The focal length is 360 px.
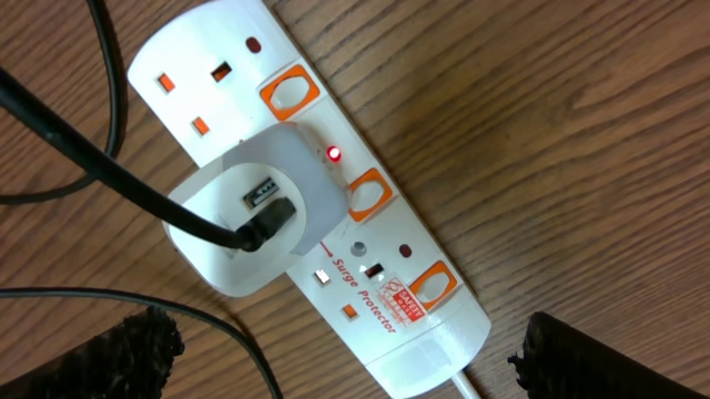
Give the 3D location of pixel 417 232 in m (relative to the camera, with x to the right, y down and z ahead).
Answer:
(0.030, 0.016, 0.164)

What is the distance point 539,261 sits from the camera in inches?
7.36

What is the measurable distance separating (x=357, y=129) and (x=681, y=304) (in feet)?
0.639

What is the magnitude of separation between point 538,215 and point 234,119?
0.500 feet

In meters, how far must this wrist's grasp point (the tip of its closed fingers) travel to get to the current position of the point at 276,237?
0.046

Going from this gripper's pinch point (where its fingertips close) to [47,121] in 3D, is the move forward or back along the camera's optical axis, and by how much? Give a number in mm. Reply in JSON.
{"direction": "back", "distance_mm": 35}

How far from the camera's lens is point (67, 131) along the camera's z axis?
0.205ft

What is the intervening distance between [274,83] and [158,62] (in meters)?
0.049

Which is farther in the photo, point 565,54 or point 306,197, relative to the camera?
point 565,54

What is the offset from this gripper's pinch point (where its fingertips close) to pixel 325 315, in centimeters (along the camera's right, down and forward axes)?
(-1.3, 2.2, 7.9)

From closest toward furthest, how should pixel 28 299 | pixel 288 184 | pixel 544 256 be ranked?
1. pixel 288 184
2. pixel 544 256
3. pixel 28 299

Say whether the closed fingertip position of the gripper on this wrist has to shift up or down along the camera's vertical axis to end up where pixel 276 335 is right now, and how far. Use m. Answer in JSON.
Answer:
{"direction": "down", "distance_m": 0.045}

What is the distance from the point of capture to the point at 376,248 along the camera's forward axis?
0.162 m

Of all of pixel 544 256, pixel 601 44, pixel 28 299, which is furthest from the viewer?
pixel 28 299

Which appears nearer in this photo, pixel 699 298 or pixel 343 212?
pixel 343 212

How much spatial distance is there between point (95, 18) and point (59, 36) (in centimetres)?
2.3

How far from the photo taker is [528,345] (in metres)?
0.094

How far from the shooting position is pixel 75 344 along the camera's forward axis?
0.220m

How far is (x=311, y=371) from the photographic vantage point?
215mm

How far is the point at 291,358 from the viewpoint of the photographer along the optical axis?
0.698ft

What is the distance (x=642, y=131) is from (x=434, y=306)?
128 mm

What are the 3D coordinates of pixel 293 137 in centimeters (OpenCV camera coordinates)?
(-2.0, -2.0, 12.3)

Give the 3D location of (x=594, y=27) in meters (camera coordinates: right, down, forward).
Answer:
(0.107, -0.075, 0.157)

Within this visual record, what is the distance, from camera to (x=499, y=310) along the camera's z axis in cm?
19.6

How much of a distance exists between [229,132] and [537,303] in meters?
0.180

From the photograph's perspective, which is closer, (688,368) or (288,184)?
(288,184)

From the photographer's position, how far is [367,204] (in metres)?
0.158
